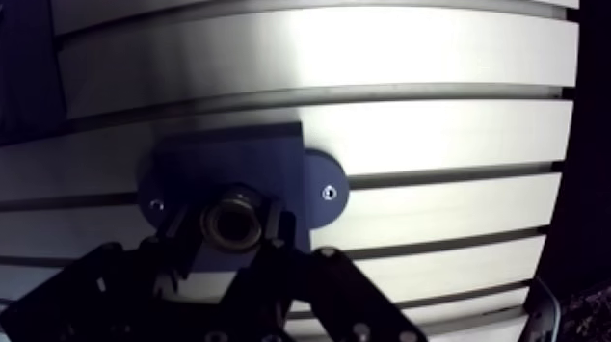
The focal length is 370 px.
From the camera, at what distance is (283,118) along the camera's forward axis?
0.19 m

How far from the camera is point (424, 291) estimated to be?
24.0 cm

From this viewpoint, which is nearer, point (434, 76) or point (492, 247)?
point (434, 76)

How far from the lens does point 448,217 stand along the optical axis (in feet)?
0.71

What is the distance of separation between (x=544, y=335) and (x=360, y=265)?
0.20 meters

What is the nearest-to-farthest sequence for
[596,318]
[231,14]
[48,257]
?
1. [231,14]
2. [48,257]
3. [596,318]

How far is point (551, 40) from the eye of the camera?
17.3 centimetres

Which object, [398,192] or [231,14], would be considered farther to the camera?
[398,192]

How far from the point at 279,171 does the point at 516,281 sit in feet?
0.68

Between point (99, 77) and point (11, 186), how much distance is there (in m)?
0.12

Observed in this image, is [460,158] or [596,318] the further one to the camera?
[596,318]

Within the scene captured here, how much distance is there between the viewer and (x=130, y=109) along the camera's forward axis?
191 millimetres

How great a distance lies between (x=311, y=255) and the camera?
0.13 m

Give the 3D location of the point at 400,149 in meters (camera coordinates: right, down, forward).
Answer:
(0.052, -0.012, 0.198)

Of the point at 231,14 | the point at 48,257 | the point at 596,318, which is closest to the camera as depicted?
the point at 231,14

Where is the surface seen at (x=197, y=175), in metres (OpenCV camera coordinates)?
(-0.053, 0.002, 0.175)

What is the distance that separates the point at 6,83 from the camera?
163 mm

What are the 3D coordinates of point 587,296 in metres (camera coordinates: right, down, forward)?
(1.534, 0.666, 1.484)

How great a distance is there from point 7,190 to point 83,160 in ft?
0.27

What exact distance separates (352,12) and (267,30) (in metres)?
0.04

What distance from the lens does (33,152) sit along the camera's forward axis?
0.623 ft

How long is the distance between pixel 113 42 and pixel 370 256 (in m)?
0.20

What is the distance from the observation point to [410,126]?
194 millimetres
